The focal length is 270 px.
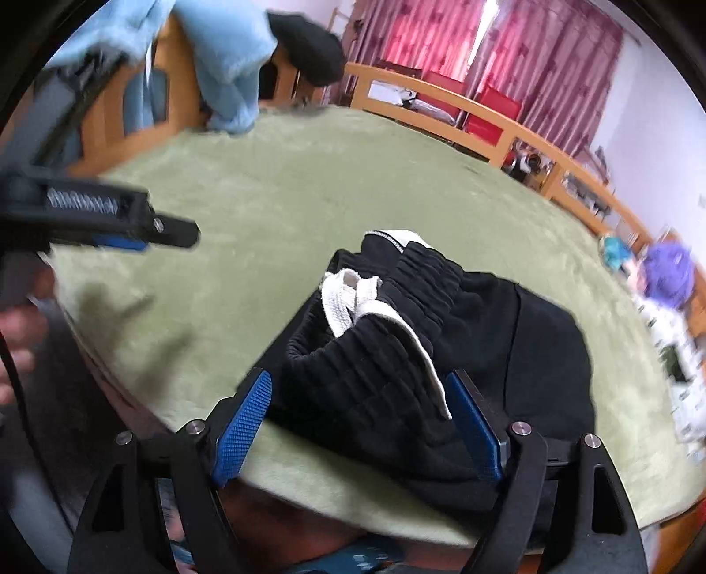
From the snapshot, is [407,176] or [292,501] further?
[407,176]

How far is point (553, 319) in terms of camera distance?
0.803ft

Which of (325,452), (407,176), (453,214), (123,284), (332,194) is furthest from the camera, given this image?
(407,176)

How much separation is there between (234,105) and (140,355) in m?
0.701

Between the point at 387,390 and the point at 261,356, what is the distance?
10.9 centimetres

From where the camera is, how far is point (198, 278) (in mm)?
255

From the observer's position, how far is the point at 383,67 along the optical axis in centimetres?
171.3

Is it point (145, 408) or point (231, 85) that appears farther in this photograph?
point (231, 85)

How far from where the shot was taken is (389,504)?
0.563 ft

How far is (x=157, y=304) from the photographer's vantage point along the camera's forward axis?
0.220m

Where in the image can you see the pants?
(441,353)

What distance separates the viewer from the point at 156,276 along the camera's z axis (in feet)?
0.786

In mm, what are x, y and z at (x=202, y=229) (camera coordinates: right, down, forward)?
(-203, -93, 307)

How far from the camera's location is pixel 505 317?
0.239 meters

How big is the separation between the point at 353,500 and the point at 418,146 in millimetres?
998

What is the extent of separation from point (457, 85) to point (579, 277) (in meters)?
2.020

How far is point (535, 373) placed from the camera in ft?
0.733

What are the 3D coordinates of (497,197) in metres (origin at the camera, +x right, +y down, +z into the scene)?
(0.441, -0.327, 0.734)
